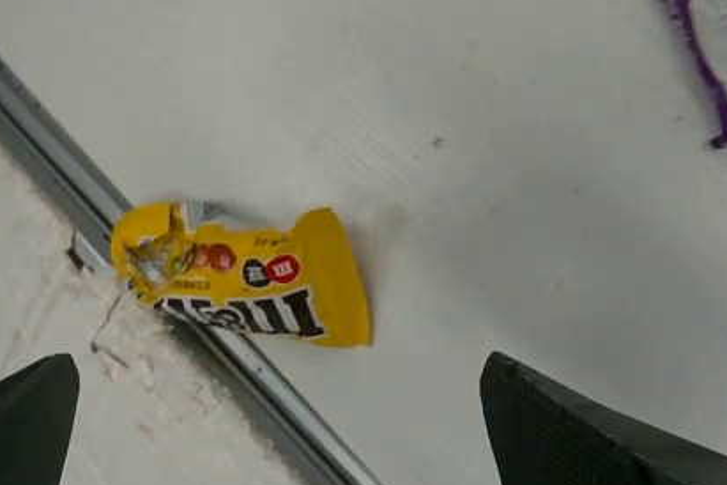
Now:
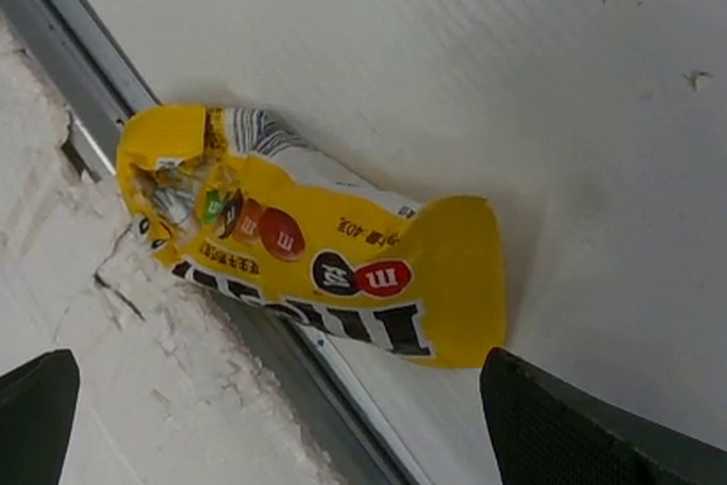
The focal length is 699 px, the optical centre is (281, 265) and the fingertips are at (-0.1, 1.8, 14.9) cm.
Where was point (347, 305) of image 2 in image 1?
[265, 294]
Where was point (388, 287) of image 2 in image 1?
[287, 275]
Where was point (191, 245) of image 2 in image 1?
[164, 288]
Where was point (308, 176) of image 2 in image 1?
[235, 225]
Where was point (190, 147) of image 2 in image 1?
[160, 227]
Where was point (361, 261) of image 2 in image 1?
[269, 257]
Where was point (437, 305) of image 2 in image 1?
[320, 288]
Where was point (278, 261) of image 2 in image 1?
[221, 274]
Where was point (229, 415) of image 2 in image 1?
[196, 425]
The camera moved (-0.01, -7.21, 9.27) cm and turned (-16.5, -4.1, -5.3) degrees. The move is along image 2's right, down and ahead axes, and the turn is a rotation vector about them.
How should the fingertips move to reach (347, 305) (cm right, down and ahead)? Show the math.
Match in image 1: (265, 294)
Lens distortion: small
With the camera's turn undone = (265, 294) rotated by (16.5, 4.1, 5.3) degrees = (322, 90)
Disparity in y = 90 - 305 = -215 px
Pixels from centre = 90 - 265 = -175 px
Depth = (focal length * move down - pixels from centre * move ahead) / disparity = (699 * (-7.21) - (-175) * 9.27) / (-215) = (-5039.79 - (-1622.25)) / (-215) = -3417.54 / (-215) = 15.9 cm
Right of the camera = (x - centre x) * depth / focal length = (347 - 281) * 15.9 / 699 = 1.5 cm
Down from the camera = (y - centre y) * depth / focal length = (305 - 265) * 15.9 / 699 = 0.9 cm
Offset = (right, down, depth) - fingertips = (1.5, 0.9, 15.9) - (-0.1, 1.8, 14.9) = (1.6, -0.9, 1.0) cm
Between the fingers? maybe
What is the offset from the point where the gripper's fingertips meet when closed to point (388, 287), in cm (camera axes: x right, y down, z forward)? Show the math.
Match in image 1: (287, 275)
Lens distortion: small
With the camera's turn undone = (287, 275) rotated by (16.5, 4.1, 5.3) degrees = (347, 72)
Disparity in y = 72 - 287 = -215 px
Pixels from centre = 72 - 265 = -193 px
Depth = (focal length * move down - pixels from centre * move ahead) / disparity = (699 * (-7.21) - (-193) * 9.27) / (-215) = (-5039.79 - (-1789.11)) / (-215) = -3250.68 / (-215) = 15.1 cm
Right of the camera = (x - centre x) * depth / focal length = (388 - 281) * 15.1 / 699 = 2.3 cm
Down from the camera = (y - centre y) * depth / focal length = (287 - 265) * 15.1 / 699 = 0.5 cm
Offset = (right, down, depth) - fingertips = (2.3, 0.5, 15.1) - (-0.1, 1.8, 14.9) = (2.4, -1.3, 0.2) cm
Between the fingers? maybe
